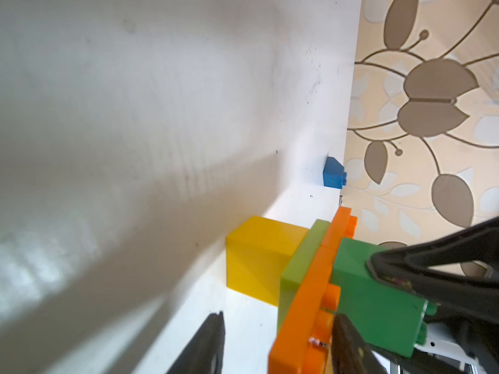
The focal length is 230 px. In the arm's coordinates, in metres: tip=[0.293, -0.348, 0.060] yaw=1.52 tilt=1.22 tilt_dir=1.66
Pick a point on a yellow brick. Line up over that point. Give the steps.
Yellow brick: at (256, 257)
Spot straight below the gripper: (197, 299)
Offset right in the picture ≈ 0.025 m
Offset up in the picture ≈ 0.010 m
Picture right, in the arm's axes = (cos(yaw), sin(yaw)) = (cos(1.52), sin(1.52)) = (0.051, 0.999)
Picture up, in the arm's axes = (-sin(yaw), cos(yaw)) = (-0.999, 0.051)
Move = offset right × picture right + offset up × picture up = 0.025 × (0.051, 0.999) + 0.010 × (-0.999, 0.051) = (-0.009, 0.025) m
New position = tip + move = (0.293, -0.348) + (-0.009, 0.025) = (0.284, -0.323) m
Length of the move = √((-0.009)² + 0.025²) = 0.027 m
Lined up already (within 0.02 m)? 0.027 ≥ 0.02, so no
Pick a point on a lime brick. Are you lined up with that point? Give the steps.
Lime brick: at (298, 272)
Spot straight below the gripper: (197, 299)
Offset right in the picture ≈ 0.014 m
Offset up in the picture ≈ 0.016 m
Picture right, in the arm's axes = (cos(yaw), sin(yaw)) = (cos(1.52), sin(1.52)) = (0.051, 0.999)
Picture up, in the arm's axes = (-sin(yaw), cos(yaw)) = (-0.999, 0.051)
Move = offset right × picture right + offset up × picture up = 0.014 × (0.051, 0.999) + 0.016 × (-0.999, 0.051) = (-0.015, 0.015) m
New position = tip + move = (0.293, -0.348) + (-0.015, 0.015) = (0.278, -0.333) m
Length of the move = √((-0.015)² + 0.015²) = 0.021 m
Lined up (within 0.02 m)? 0.021 ≥ 0.02, so no
